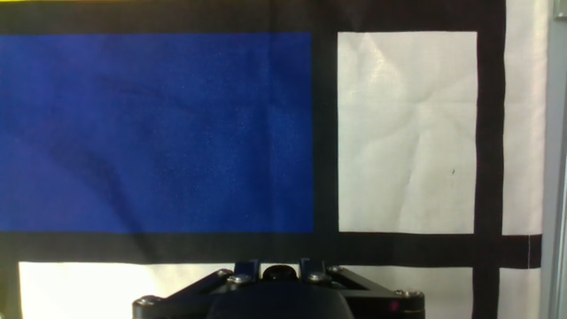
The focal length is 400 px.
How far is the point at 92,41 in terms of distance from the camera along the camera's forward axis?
1.211 feet

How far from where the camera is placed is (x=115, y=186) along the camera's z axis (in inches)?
14.98

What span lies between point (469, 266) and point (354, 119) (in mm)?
175

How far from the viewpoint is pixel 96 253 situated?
0.38 metres

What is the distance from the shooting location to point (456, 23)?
0.36m

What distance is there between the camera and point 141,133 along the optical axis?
0.38 metres

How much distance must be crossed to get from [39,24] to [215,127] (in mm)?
187

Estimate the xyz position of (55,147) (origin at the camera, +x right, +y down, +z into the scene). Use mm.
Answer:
(-217, -8, 379)

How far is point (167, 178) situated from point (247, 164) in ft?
0.25

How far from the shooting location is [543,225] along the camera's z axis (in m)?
0.37

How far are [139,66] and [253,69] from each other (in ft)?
0.35

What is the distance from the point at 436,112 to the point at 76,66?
334 mm

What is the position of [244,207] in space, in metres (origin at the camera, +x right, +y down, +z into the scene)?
(-0.039, 0.049, 0.377)

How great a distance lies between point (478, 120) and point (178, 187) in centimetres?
28.4

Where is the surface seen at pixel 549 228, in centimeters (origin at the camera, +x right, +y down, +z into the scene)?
(24.6, 6.7, 37.4)

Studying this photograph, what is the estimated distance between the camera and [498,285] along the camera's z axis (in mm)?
378

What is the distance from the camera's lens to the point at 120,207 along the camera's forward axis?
38.1 cm

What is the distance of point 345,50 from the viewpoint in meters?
0.36
